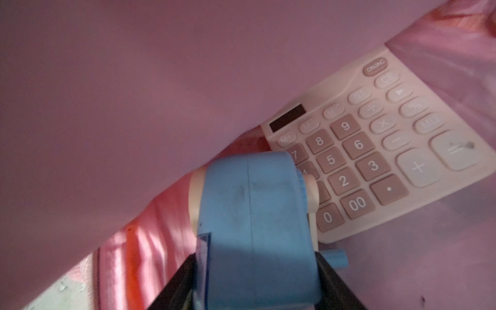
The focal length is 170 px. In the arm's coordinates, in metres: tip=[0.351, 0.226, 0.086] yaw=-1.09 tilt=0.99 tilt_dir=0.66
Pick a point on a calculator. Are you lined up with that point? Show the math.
Calculator: at (369, 132)
Going straight down, the gripper lands at: (251, 260)
Error right in the picture ≈ 0.086 m
Error up in the picture ≈ 0.079 m
Picture right, in the arm's axes = (cos(yaw), sin(yaw)) = (cos(-1.09), sin(-1.09)) = (0.462, -0.887)
Picture up, in the arm's axes = (-sin(yaw), cos(yaw)) = (0.887, 0.462)
Move = error right · picture right + error up · picture up = 0.086 · (0.462, -0.887) + 0.079 · (0.887, 0.462) = (0.110, -0.040) m
Target = tip + move = (0.351, 0.226) + (0.110, -0.040) = (0.461, 0.186) m
Length of the move = √(0.110² + (-0.040)²) = 0.117 m
Lined up (within 0.02 m)? 0.117 ≥ 0.02, so no
